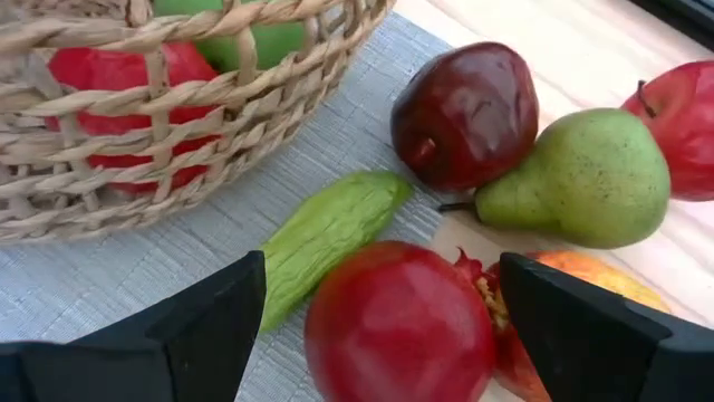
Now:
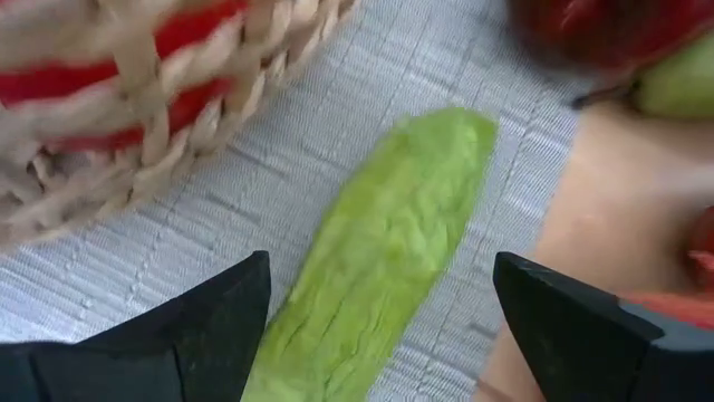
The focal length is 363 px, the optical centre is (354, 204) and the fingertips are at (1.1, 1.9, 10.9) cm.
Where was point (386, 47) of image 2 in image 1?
[322, 156]
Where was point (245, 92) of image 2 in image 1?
[218, 173]
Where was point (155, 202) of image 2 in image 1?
[152, 229]
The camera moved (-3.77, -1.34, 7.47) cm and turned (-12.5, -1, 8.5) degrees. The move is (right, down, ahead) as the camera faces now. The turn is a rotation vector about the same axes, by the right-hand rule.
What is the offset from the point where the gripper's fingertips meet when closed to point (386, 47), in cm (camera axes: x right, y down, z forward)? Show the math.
In image 1: (322, 156)
Lens distortion: small
With the camera's turn undone = (322, 156) rotated by (12.5, 1, -8.5) degrees = (314, 77)
Shift in x = 314 - 386 = -72 px
Pixels from centre = 314 - 354 = -40 px
Depth = (focal length * move right - pixels from centre * move ahead) / shift = (363 * (-3.77) - (-40) * 7.47) / (-72) = (-1368.51 - (-298.8)) / (-72) = -1069.71 / (-72) = 14.9 cm
Right of the camera = (x - centre x) * depth / focal length = (386 - 354) * 14.9 / 363 = 1.3 cm
Down from the camera = (y - centre y) * depth / focal length = (47 - 204) * 14.9 / 363 = -6.4 cm
From the fingertips = (right, down, depth) - fingertips = (1.3, -6.4, 14.9) - (1.1, 1.9, 10.9) = (0.2, -8.3, 4.0) cm
If I closed now, would that point be between the fingertips? no
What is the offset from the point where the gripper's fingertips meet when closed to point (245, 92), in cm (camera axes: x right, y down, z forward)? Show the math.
In image 1: (218, 173)
Lens distortion: small
With the camera's turn undone = (218, 173) rotated by (12.5, 1, -8.5) degrees = (211, 112)
Shift in x = 211 - 245 = -34 px
Pixels from centre = 211 - 354 = -143 px
Depth = (focal length * move right - pixels from centre * move ahead) / shift = (363 * (-3.77) - (-143) * 7.47) / (-34) = (-1368.51 - (-1068.21)) / (-34) = -300.3 / (-34) = 8.8 cm
Right of the camera = (x - centre x) * depth / focal length = (245 - 354) * 8.8 / 363 = -2.6 cm
Down from the camera = (y - centre y) * depth / focal length = (92 - 204) * 8.8 / 363 = -2.7 cm
From the fingertips = (right, down, depth) - fingertips = (-2.6, -2.7, 8.8) - (1.1, 1.9, 10.9) = (-3.7, -4.6, -2.1) cm
If I closed now, would that point be between the fingertips? no
